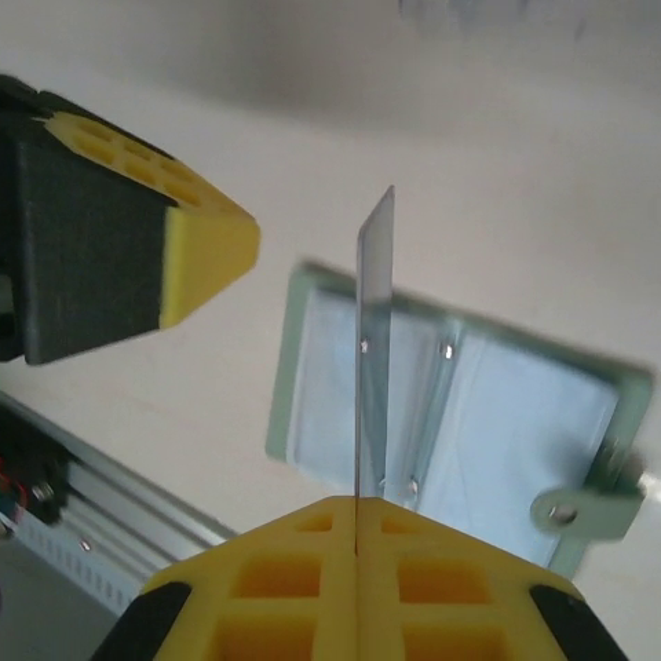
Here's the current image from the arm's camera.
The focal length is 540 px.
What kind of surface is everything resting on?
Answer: It is a plain, pale, off-white surface.
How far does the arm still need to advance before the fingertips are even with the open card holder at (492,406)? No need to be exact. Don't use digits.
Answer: Thirteen centimetres
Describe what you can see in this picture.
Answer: Yellow gripper fingers at the bottom edge meet at the base of a thin, see-through upright sheet. Behind it lies an open green-edged holder with clear pockets and a snap tab. Another black and yellow gripper comes in from the left, and there is a metal rail in the lower left corner.
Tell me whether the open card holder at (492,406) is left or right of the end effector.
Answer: Right
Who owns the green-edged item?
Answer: The photo can't show that.
